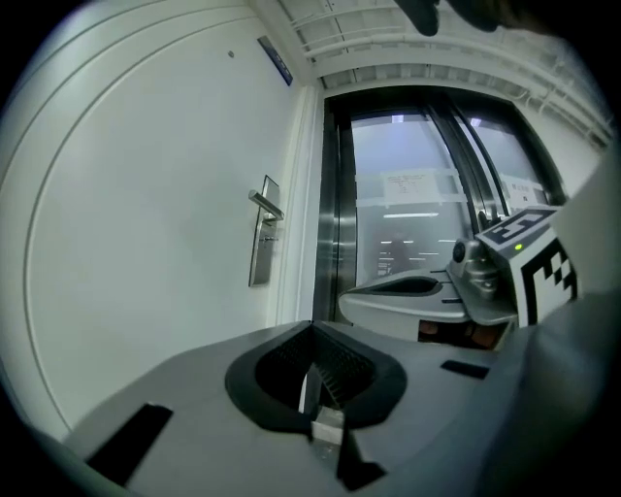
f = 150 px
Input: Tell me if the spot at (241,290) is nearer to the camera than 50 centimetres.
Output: Yes
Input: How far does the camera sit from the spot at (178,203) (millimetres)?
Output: It's 198 millimetres away.
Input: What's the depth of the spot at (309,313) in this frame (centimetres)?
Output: Looks like 62.7 centimetres.
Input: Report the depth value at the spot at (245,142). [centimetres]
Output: Close to 32.4 centimetres.
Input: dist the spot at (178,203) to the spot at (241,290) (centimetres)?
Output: I'd say 23.7 centimetres.
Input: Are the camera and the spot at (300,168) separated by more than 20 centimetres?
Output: Yes
